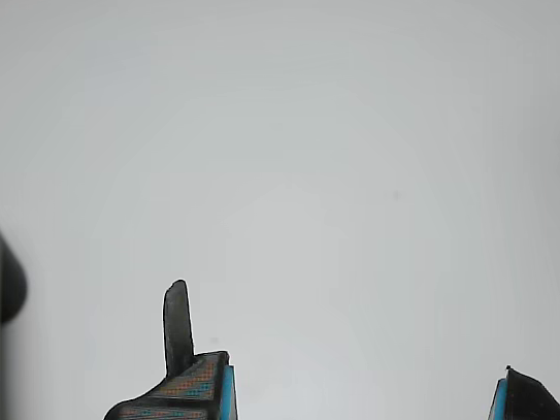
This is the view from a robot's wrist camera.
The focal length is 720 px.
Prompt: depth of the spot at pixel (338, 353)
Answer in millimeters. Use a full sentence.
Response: Measured from the camera, the spot at pixel (338, 353) is 334 millimeters away.

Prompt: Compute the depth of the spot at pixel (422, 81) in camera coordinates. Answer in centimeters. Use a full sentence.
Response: From the viewpoint of this photo, the spot at pixel (422, 81) is 41.4 centimeters away.

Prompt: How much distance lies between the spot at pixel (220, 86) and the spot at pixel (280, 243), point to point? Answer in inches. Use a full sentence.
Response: The distance from the spot at pixel (220, 86) to the spot at pixel (280, 243) is 4.3 inches.

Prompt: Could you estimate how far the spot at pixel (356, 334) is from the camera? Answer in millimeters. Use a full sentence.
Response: The distance between the lens and the spot at pixel (356, 334) is 338 millimeters.

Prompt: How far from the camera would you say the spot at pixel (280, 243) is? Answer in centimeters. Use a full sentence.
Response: From the lens, the spot at pixel (280, 243) is about 36.2 centimeters away.

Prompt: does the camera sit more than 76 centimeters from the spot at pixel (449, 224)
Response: no

